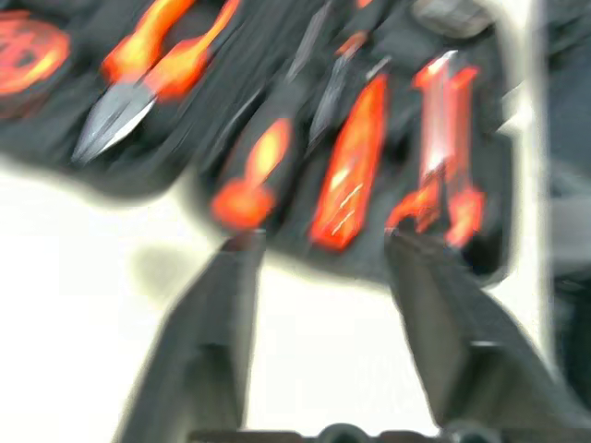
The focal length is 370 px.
For this image, determine the depth of pixel (501,53). No need to be exact. Answer in a sentence.
Answer:
The distance between the lens and pixel (501,53) is 237mm.
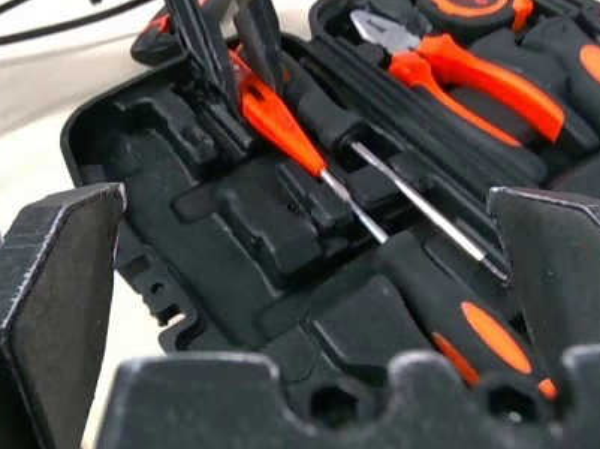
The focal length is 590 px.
For this image, determine the depth of pixel (193,258). No need to be exact. Answer in a sentence.
Answer:
The distance between the lens and pixel (193,258) is 253mm.
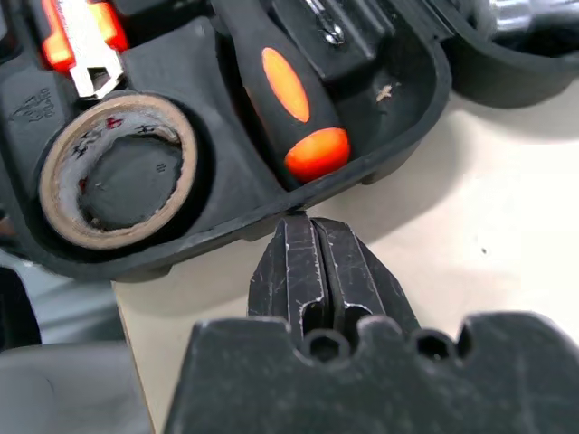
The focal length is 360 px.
For this image, determine the depth of pixel (75,27). No need to be exact. Answer in a sentence.
Answer:
The distance between the lens and pixel (75,27) is 144mm.
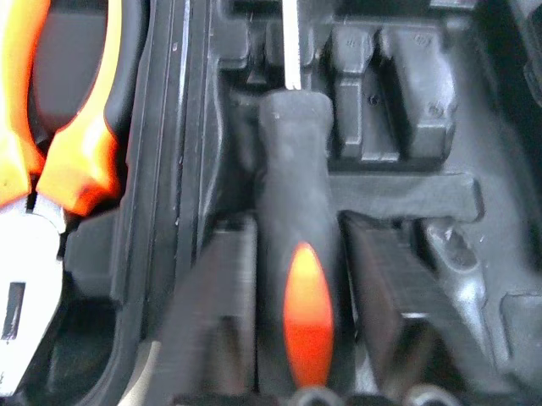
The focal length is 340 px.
For this image, determine the depth of pixel (479,140). No need to be exact. Answer in a sentence.
Answer:
The distance between the lens and pixel (479,140) is 130mm.
